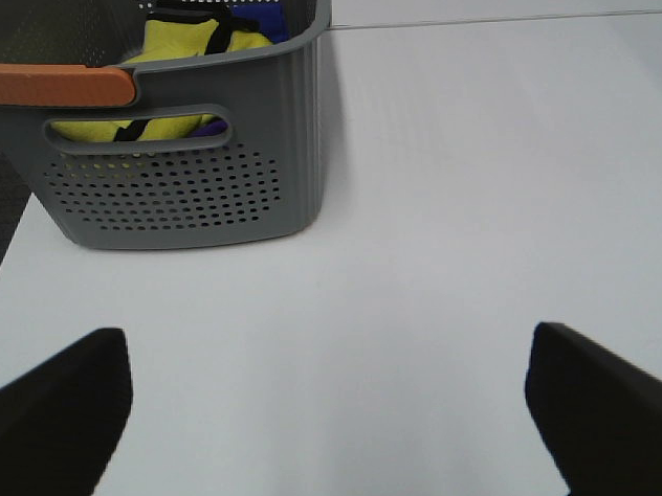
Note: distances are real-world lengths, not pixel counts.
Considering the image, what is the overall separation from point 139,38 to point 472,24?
0.400 m

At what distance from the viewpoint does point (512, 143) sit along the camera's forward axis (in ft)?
1.637

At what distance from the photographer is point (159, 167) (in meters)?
0.351

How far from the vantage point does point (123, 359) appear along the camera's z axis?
0.119 m

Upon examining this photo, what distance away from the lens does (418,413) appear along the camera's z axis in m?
0.349

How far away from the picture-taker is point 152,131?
377mm

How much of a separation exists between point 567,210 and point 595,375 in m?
0.387

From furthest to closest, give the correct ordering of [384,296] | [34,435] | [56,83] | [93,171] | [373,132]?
[373,132]
[384,296]
[93,171]
[56,83]
[34,435]

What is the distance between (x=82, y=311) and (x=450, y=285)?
0.286 metres

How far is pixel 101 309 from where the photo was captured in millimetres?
404

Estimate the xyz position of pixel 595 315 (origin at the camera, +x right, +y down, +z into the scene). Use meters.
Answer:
(0.194, 0.049, 0.386)

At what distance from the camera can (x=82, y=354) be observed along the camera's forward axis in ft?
0.336

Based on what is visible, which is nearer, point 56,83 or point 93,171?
point 56,83

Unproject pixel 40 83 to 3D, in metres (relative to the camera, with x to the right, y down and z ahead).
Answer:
(-0.160, -0.091, 0.282)

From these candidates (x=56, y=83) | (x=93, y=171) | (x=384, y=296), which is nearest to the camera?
(x=56, y=83)

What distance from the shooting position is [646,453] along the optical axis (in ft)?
0.270

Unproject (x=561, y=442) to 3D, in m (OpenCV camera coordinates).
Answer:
(0.047, 0.040, 0.109)

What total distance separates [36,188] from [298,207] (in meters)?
0.189

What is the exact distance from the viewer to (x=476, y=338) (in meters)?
0.378

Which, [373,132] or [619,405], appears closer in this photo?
[619,405]

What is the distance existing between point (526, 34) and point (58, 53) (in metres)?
0.510

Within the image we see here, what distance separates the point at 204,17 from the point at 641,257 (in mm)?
445

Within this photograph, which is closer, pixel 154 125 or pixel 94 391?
pixel 94 391
